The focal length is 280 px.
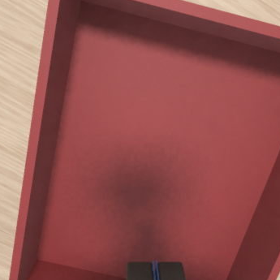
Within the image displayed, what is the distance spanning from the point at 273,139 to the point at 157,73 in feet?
0.333

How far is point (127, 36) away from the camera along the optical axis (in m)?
0.192

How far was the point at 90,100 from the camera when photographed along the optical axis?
204mm

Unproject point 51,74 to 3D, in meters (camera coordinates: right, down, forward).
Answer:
(-0.052, -0.038, 0.160)

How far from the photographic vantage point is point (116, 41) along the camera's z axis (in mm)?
193

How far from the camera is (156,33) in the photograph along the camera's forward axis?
0.192 metres

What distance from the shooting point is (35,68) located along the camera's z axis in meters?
0.201

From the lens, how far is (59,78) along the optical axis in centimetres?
17.9

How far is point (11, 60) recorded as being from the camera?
199 millimetres

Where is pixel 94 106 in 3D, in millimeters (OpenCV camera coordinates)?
(-34, -25, 206)

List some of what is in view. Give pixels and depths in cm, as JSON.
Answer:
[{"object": "tray", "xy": [172, 151], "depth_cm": 21.5}]

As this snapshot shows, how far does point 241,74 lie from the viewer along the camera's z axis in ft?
0.654
